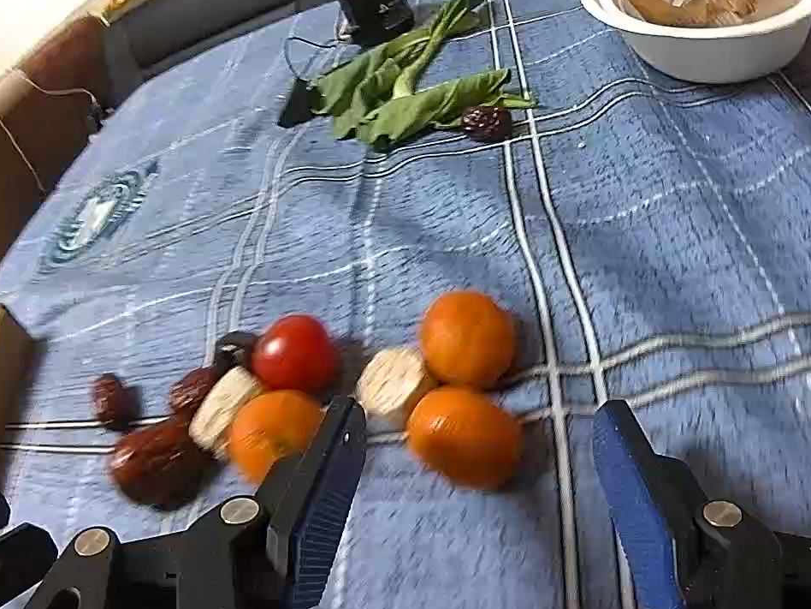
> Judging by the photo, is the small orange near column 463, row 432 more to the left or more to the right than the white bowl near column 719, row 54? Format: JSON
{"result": "left"}
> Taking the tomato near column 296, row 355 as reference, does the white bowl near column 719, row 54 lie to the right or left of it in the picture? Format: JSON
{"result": "right"}
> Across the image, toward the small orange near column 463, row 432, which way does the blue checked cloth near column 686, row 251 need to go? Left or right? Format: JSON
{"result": "left"}
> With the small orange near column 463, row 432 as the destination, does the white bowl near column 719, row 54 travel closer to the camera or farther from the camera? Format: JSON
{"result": "closer"}
